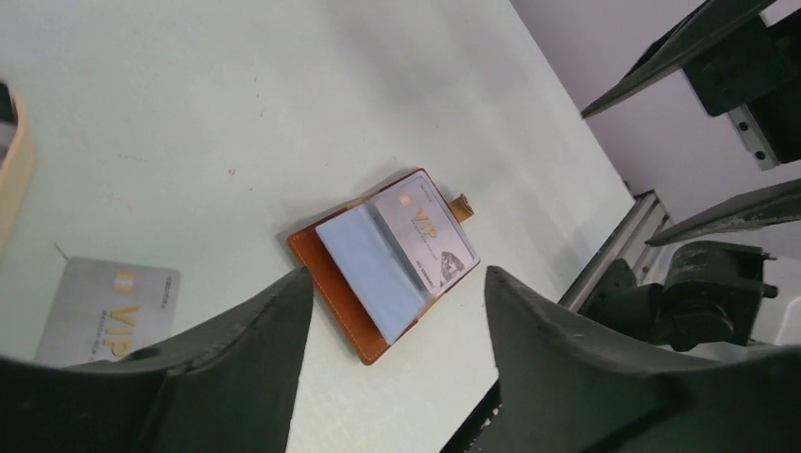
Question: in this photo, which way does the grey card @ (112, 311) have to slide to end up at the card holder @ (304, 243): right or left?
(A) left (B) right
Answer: B

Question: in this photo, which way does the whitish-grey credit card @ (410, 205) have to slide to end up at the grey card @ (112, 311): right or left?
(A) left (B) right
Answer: A

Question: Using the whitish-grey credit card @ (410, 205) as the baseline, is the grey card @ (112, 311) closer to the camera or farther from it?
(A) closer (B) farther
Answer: A

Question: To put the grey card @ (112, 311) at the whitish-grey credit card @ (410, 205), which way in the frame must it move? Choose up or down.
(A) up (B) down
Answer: A

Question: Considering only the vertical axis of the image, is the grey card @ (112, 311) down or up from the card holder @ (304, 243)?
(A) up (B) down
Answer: B

